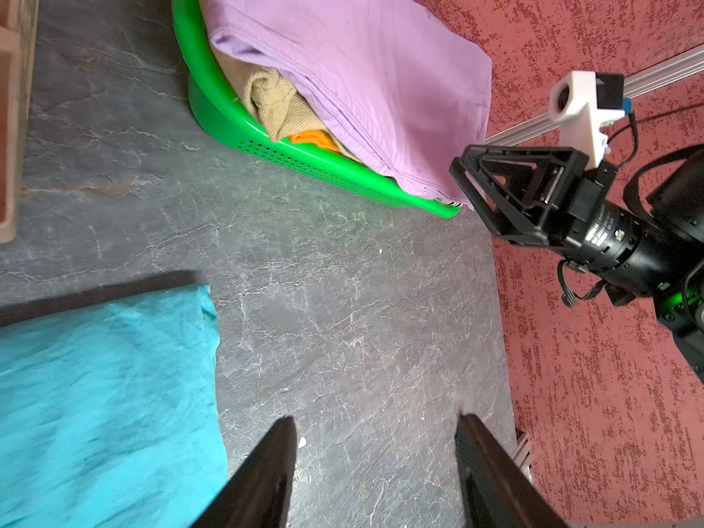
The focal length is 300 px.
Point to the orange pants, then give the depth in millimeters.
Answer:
(314, 137), 252 millimeters

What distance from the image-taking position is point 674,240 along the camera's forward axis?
227 mm

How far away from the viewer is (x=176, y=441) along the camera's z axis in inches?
8.05

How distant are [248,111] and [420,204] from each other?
22.5 centimetres

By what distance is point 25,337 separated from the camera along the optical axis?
179mm

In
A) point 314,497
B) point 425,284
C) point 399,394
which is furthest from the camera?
point 425,284

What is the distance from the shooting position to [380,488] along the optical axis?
369 mm

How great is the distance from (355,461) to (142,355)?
25.5 centimetres

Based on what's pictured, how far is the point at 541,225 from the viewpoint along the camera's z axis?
22.2cm

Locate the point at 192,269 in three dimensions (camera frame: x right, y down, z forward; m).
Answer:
(-0.131, 0.004, 0.259)

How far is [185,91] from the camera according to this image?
0.273 meters

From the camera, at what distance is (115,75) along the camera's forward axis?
0.788 feet

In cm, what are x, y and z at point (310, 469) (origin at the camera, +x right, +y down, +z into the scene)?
(-4.0, 19.6, 30.7)

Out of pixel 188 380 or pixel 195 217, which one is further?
pixel 195 217

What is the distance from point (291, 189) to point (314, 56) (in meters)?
0.138

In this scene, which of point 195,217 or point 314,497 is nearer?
point 195,217

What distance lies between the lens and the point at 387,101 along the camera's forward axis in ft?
0.970

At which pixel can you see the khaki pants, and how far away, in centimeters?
(277, 101), 20.3 centimeters

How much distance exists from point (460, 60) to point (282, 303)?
1.205ft
